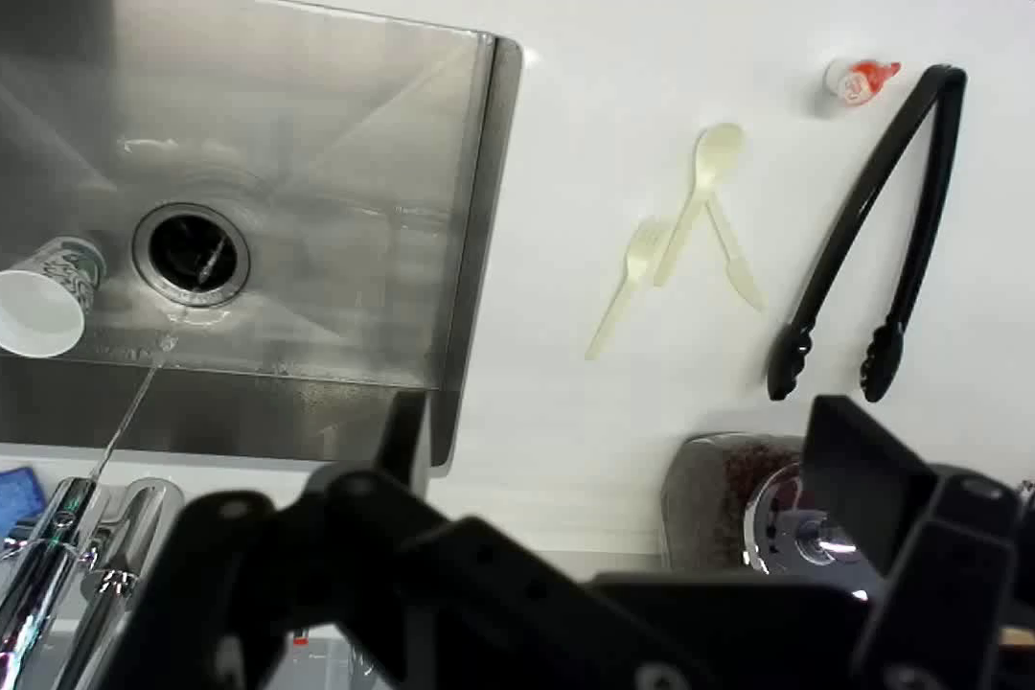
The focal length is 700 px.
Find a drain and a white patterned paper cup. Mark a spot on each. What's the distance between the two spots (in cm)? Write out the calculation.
Drain: at (190, 247), depth ≈ 73.9 cm
White patterned paper cup: at (32, 298), depth ≈ 63.2 cm
Gap across the image ≈ 11.5 cm
Depth gap = 73.9 - 63.2 = 10.7 cm
Total distance = sqrt(gap across the image^2 + depth gap^2) = sqrt(11.5^2 + 10.7^2) = 15.7 cm
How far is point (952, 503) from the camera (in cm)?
11.4
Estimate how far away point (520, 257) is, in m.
0.624
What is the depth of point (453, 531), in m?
0.097
